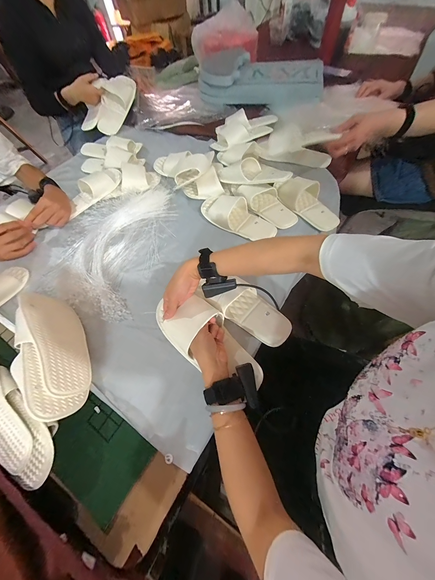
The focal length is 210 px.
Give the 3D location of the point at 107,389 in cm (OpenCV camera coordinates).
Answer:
(-21.8, 19.6, 42.2)

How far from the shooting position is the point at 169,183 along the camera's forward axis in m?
0.72

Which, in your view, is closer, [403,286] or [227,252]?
[403,286]

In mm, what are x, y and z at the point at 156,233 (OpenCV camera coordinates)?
(-174, -162, 609)

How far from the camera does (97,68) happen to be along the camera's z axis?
3.503 feet

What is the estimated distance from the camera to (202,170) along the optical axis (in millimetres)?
624

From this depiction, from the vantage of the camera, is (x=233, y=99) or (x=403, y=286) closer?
(x=403, y=286)

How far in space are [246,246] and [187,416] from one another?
0.33 metres

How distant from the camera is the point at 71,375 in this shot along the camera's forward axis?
1.280ft

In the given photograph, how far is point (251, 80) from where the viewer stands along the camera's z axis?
0.97 m

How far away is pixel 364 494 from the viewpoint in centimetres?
19.3

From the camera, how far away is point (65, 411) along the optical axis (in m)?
0.36

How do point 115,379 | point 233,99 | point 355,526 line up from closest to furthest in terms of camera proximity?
point 355,526
point 115,379
point 233,99

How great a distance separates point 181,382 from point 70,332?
0.25m

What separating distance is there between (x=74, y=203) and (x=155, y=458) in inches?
29.20

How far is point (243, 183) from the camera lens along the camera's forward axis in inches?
24.89

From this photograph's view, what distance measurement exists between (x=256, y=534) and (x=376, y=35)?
7.322 ft

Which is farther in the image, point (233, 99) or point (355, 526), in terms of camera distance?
point (233, 99)

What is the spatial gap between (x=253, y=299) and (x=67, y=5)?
1495 mm

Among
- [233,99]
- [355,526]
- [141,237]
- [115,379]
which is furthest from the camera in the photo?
[233,99]

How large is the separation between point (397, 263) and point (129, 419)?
47.7 centimetres

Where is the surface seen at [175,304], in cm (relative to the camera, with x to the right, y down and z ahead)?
(-8.4, 2.8, 42.8)

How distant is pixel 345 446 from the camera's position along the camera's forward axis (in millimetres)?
241
